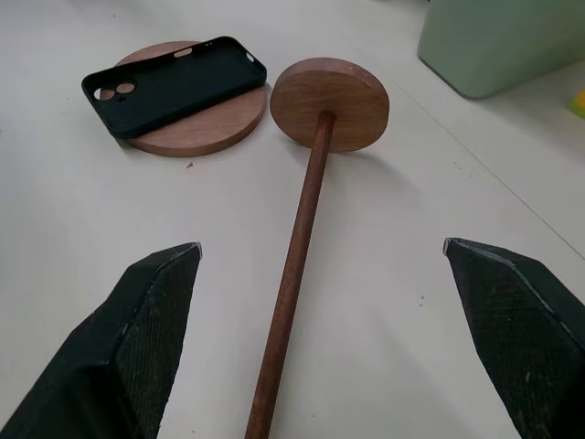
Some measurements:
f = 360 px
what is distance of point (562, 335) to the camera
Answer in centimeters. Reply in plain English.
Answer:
Somewhere near 6.0 centimeters.
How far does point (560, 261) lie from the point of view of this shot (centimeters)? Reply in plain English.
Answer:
26.4 centimeters or so.
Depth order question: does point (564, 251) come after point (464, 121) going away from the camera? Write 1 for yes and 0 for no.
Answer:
0
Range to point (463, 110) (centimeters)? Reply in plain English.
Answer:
35.8 centimeters or so.
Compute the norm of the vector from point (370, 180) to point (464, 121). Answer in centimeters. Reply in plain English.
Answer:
About 14.0 centimeters, straight-line.
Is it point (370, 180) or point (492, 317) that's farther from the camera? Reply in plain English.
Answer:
Point (370, 180) is further.
